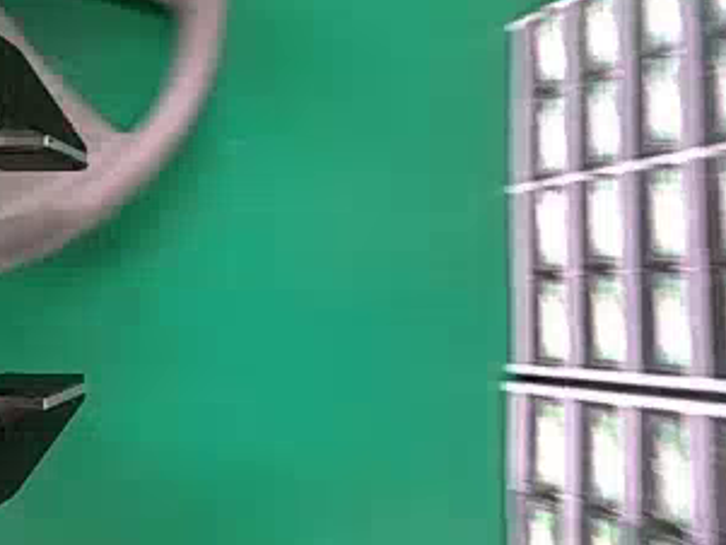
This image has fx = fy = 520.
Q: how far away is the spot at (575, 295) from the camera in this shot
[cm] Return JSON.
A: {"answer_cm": 43.5}
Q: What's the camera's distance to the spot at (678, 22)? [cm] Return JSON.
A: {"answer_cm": 40.4}
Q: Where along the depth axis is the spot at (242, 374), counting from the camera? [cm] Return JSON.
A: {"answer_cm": 30.7}
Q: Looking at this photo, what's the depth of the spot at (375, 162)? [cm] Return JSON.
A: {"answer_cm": 38.3}
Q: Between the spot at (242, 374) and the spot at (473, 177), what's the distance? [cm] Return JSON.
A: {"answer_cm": 26.5}
